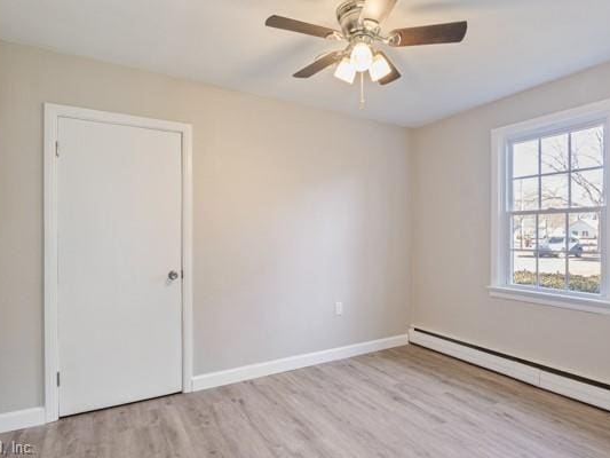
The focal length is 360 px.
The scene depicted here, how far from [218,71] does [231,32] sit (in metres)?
0.56

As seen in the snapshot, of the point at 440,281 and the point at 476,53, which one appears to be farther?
the point at 440,281

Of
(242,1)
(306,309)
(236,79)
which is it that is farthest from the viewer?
(306,309)

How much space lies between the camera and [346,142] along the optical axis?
3.76m

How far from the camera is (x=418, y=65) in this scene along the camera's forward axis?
2.64m

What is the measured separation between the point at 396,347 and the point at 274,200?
2174 mm

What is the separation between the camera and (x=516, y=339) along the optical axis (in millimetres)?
3166

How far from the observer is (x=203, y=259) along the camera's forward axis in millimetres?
2974

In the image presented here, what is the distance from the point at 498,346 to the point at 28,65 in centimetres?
430

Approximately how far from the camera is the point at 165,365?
2.82 m

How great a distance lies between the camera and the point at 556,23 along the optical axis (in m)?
2.11

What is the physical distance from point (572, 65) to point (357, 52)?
1899mm

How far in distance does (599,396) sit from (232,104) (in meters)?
3.62

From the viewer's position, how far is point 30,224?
239cm

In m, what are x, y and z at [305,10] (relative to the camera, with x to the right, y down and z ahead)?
(0.00, -1.21, 2.01)

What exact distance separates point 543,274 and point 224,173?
9.36ft

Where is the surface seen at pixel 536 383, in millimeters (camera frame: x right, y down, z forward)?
(1912, 1273, 2961)

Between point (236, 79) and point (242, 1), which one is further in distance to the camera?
point (236, 79)

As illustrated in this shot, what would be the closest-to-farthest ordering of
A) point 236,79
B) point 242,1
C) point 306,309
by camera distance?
point 242,1
point 236,79
point 306,309

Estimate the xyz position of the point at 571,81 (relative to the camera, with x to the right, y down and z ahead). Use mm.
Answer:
(2075, -1144, 2784)

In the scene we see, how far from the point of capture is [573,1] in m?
1.92

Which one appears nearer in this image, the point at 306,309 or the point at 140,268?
the point at 140,268

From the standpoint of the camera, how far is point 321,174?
11.8 feet
